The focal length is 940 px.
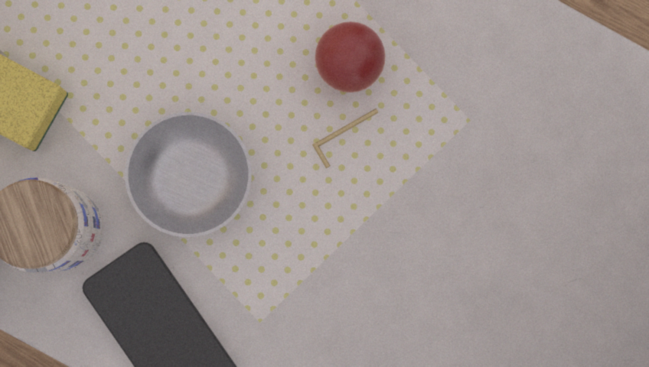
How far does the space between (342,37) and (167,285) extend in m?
0.28

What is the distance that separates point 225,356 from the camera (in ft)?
2.89

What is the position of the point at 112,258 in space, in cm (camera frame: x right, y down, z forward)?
(-20.1, 7.2, 89.1)

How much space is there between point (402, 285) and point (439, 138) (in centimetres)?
14.9

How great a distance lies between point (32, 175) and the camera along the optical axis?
35.14 inches

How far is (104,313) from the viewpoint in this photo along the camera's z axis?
878mm

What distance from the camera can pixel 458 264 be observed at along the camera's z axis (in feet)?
2.99

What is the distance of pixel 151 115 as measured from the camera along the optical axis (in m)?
0.90

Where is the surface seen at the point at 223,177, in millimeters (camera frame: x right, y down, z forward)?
(-97, -6, 899)

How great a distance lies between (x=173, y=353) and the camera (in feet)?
2.88

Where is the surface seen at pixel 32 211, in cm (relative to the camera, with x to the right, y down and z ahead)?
(-23.9, 2.3, 76.8)

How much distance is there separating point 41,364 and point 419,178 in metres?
1.01

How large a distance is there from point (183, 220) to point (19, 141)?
16.6 centimetres

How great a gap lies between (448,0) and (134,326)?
0.44 m

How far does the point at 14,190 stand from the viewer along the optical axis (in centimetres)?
76.9

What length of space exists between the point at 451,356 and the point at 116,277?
12.93 inches

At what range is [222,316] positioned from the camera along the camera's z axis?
89.3 cm

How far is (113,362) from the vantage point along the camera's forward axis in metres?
0.88
